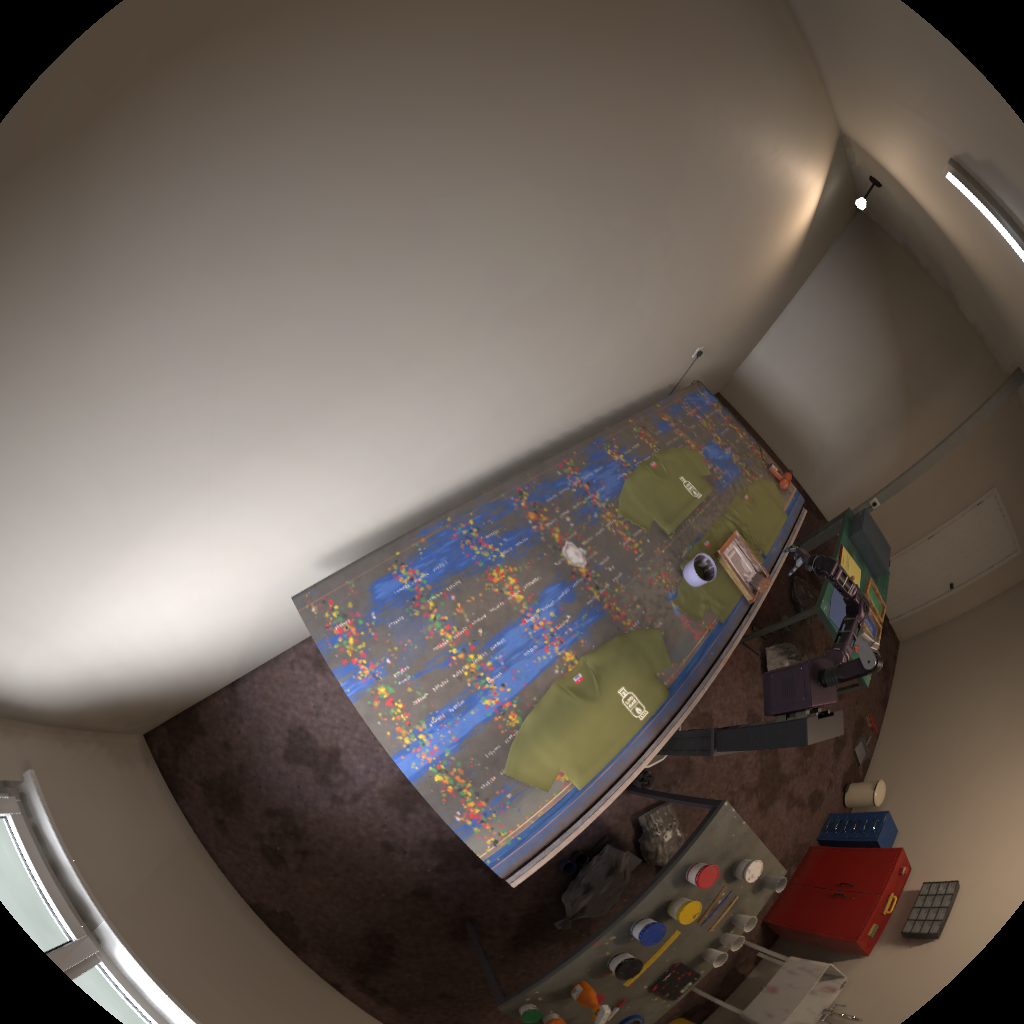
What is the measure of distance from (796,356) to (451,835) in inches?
192.86

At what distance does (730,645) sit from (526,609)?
37.72 inches

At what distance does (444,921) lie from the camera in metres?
1.15

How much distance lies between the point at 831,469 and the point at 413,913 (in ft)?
17.06

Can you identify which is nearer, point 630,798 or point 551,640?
point 551,640

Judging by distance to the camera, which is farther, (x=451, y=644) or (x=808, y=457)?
(x=808, y=457)

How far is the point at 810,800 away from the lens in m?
1.83

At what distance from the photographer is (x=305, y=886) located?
1067 mm

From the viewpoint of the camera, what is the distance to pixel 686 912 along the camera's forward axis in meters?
0.75

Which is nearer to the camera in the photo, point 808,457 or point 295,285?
point 295,285

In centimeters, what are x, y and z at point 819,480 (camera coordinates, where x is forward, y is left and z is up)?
(344.3, -350.9, 35.9)

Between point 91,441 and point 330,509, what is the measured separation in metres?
0.73

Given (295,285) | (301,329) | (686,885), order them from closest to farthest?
(295,285)
(301,329)
(686,885)

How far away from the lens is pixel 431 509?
5.104 ft

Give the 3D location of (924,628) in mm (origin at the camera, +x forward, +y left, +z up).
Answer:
(2649, -5083, -1436)

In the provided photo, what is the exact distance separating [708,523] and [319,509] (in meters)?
1.64

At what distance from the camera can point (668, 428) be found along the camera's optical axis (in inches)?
77.28

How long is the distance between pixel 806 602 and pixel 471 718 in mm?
3077

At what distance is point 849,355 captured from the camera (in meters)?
2.59

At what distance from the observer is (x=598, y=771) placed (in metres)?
1.02

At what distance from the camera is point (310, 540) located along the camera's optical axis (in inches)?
43.75

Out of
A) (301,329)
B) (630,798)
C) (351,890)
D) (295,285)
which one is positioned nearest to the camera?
(295,285)

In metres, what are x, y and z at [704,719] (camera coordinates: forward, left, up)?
(2.049, -1.248, -1.345)
